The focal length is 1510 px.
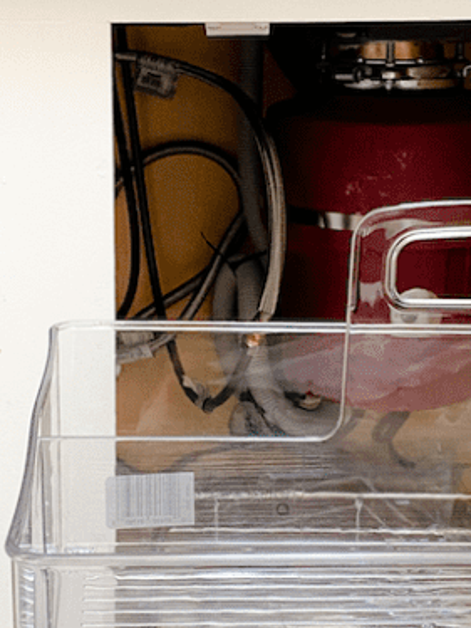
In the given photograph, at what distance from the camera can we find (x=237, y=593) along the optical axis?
841 mm

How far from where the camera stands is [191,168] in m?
1.39

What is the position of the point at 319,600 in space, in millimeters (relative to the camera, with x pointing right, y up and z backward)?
(46, -158, -826)

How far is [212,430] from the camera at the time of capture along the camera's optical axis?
3.12 ft

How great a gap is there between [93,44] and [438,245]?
300 mm

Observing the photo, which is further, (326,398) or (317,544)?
(326,398)

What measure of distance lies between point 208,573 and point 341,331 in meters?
0.24

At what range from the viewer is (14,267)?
2.81ft

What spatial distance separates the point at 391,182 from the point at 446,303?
30 centimetres

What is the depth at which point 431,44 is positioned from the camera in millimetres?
1096

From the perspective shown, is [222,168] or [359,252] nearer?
[359,252]

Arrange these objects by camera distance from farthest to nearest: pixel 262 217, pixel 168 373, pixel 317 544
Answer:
pixel 262 217
pixel 168 373
pixel 317 544

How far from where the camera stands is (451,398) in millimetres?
951

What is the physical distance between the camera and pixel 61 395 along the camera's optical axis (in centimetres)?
87

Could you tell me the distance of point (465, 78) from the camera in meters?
1.11

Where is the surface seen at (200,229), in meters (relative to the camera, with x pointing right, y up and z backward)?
(-0.03, 0.08, -1.39)

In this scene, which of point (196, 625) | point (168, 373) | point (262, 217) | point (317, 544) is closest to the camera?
point (317, 544)

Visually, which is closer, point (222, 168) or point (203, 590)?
point (203, 590)

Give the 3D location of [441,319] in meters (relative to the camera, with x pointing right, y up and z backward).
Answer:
(0.14, 0.00, -1.05)

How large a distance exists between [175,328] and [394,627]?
0.67ft

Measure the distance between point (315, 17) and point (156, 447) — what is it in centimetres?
27

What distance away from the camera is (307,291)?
109 centimetres

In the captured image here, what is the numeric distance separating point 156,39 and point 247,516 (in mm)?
541
